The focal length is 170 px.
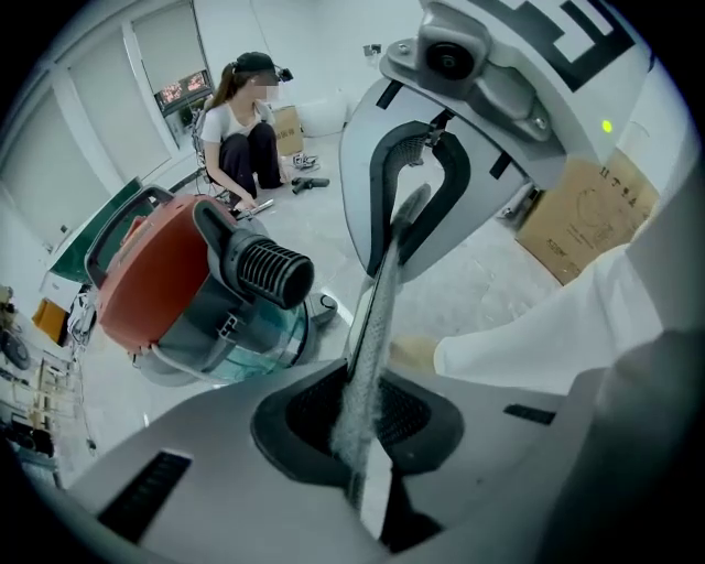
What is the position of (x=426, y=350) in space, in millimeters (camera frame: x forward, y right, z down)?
(377, 189, 178)

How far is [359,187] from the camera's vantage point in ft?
0.274

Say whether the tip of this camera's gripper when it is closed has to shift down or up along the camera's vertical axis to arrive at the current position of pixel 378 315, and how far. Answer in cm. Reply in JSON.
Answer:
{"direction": "up", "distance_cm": 3.4}

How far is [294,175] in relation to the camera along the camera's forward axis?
1072mm

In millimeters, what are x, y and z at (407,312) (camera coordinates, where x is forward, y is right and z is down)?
(501, 175, 102)

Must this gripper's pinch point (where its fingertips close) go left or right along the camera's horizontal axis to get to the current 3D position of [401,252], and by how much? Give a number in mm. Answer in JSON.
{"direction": "right", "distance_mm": 22}

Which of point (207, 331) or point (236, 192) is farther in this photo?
point (236, 192)

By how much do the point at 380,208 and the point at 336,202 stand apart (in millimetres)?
834

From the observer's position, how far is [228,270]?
0.127m

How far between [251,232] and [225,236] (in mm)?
26

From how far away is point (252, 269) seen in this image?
12.3cm

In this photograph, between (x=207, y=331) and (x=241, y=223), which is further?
(x=241, y=223)

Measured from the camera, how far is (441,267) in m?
0.584

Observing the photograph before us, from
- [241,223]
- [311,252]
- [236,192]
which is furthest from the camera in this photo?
[236,192]

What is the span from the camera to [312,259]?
2.046 ft

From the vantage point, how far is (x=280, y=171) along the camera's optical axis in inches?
36.85

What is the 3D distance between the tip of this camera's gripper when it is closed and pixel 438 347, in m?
0.348

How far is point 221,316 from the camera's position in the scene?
15.4 cm

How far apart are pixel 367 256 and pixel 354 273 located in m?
0.478

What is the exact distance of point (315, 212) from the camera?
79.1 cm

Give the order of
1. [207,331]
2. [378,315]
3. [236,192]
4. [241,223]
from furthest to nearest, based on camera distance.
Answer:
[236,192] > [241,223] > [207,331] > [378,315]

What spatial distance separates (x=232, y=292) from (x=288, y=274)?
3.52 inches

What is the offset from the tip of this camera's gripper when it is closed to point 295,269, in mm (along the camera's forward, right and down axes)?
(10, -49, -61)

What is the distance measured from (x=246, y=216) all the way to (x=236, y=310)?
0.508 feet

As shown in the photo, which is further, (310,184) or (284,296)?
(310,184)

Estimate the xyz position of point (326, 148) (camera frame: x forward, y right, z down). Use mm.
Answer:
(1440, -252, -1357)

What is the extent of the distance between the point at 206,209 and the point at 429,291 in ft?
1.913
